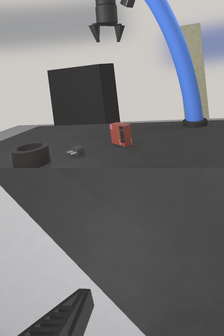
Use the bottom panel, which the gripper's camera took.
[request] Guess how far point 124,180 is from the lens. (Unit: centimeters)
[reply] 46 centimeters
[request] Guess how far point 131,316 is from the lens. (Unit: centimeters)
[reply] 65 centimeters
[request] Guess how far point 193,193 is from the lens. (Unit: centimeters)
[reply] 45 centimeters
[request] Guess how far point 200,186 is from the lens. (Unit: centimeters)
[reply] 44 centimeters
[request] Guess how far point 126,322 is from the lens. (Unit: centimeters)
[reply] 209 centimeters
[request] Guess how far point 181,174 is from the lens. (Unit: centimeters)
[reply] 43 centimeters
